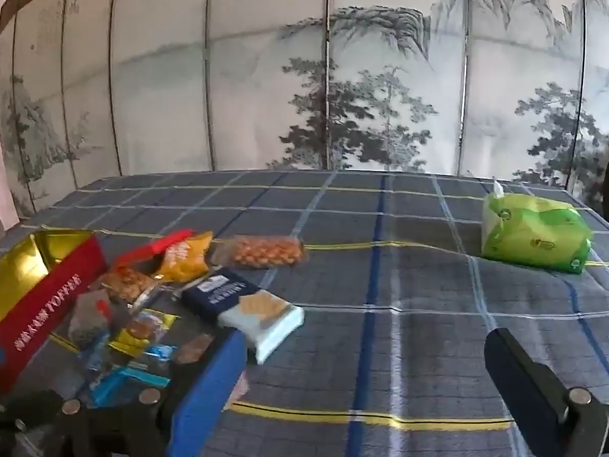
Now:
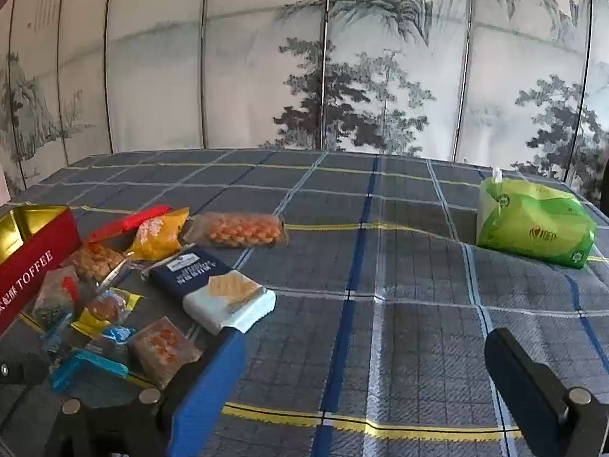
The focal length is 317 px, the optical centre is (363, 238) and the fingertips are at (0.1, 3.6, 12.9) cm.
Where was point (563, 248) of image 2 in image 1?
[562, 256]
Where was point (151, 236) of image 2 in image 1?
[179, 260]
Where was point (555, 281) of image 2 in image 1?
[555, 287]
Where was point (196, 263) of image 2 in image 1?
[226, 284]
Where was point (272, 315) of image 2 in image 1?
[301, 329]
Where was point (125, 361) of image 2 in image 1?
[169, 375]
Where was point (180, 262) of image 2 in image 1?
[210, 284]
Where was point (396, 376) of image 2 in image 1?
[415, 377]
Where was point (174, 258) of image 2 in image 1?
[203, 279]
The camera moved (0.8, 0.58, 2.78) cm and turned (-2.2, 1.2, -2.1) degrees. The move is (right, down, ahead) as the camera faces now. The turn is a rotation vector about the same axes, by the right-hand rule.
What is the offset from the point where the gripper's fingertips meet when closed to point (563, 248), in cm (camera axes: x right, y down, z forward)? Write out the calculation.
Match in image 1: (562, 256)
Lens distortion: too large to triangulate
Depth ≈ 28.7 cm
Right of the camera ≈ 21.2 cm
Down from the camera ≈ 1.1 cm
From the fingertips = (right, down, depth) - fingertips = (21.2, 1.1, 28.7) - (0.1, 3.6, 12.9) = (21.1, -2.5, 15.8) cm
Would the fingertips close on that exact spot? no
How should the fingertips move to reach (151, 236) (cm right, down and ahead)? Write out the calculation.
Match in image 1: (179, 260)
Lens distortion: too large to triangulate
Depth ≈ 25.7 cm
Right of the camera ≈ -20.6 cm
Down from the camera ≈ -0.2 cm
From the fingertips = (right, down, depth) - fingertips = (-20.6, -0.2, 25.7) - (0.1, 3.6, 12.9) = (-20.7, -3.8, 12.8) cm
Would the fingertips close on that exact spot? no
